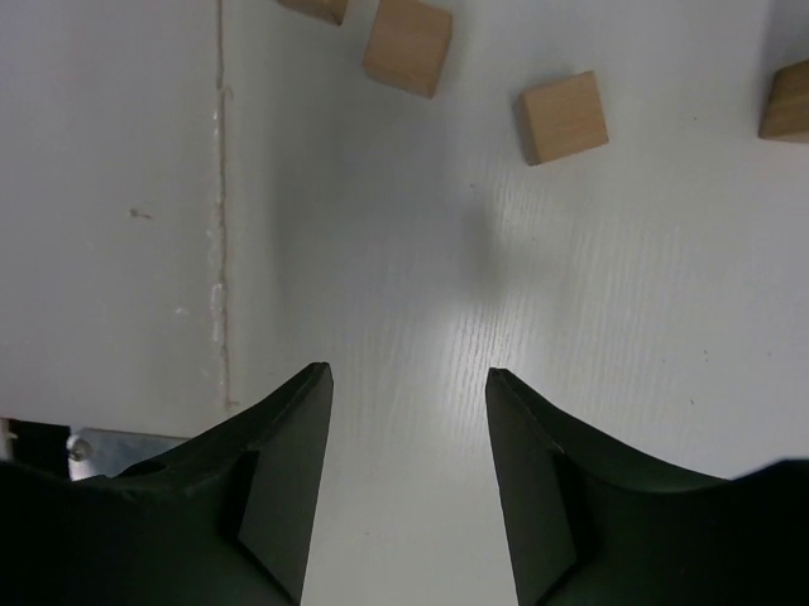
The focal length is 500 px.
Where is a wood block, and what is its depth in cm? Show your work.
Pixel: (411, 34)
Edge pixels: (371, 34), (446, 56)
Size in pixels = sqrt((446 - 371)**2 + (56 - 34)**2) = 78 px
Physical size ~ 3.1 cm
Depth = focal length * physical size / size in pixels = 500 * 3.1 / 78 = 19.9 cm
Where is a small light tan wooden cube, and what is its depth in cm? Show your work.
Pixel: (563, 110)
Edge pixels: (527, 126), (602, 109)
Size in pixels = sqrt((602 - 527)**2 + (126 - 109)**2) = 77 px
Physical size ~ 3.1 cm
Depth = focal length * physical size / size in pixels = 500 * 3.1 / 77 = 20.1 cm
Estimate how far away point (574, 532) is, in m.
0.07
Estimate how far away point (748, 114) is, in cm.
22.3
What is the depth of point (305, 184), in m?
0.24
